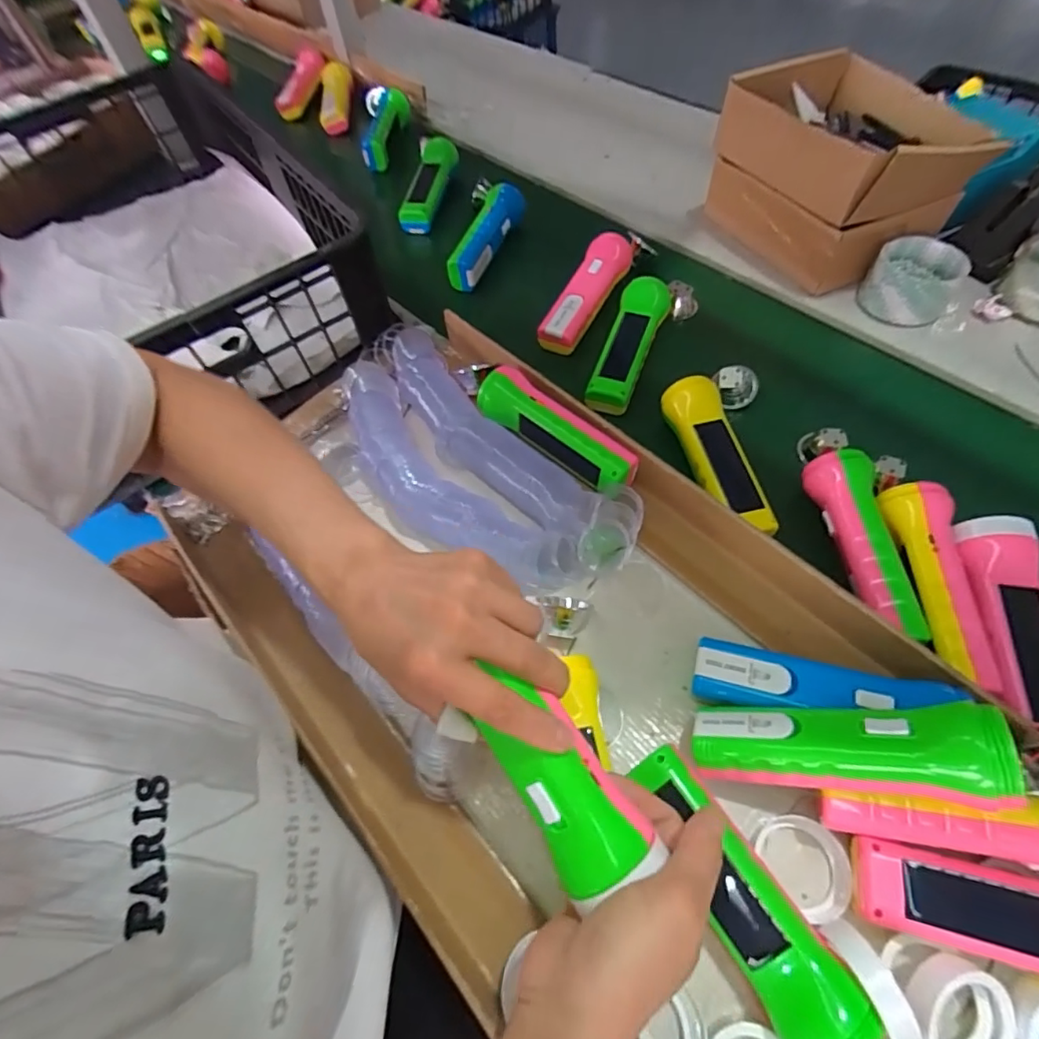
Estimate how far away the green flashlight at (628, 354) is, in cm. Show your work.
Edges: (658, 278), (597, 410)
Real span ~ 14.7 cm
Apparent span = sqrt((658 - 597)**2 + (410 - 278)**2) = 145 px
Focal length ~ 540 px
Distance from the camera = focal length * real span / apparent span = 540 * 14.7 / 145 = 54.7 cm
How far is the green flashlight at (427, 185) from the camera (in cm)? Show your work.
Edges: (443, 136), (412, 234)
Real span ~ 14.5 cm
Apparent span = sqrt((443 - 412)**2 + (234 - 136)**2) = 103 px
Distance from the camera = focal length * real span / apparent span = 540 * 14.5 / 103 = 76.0 cm
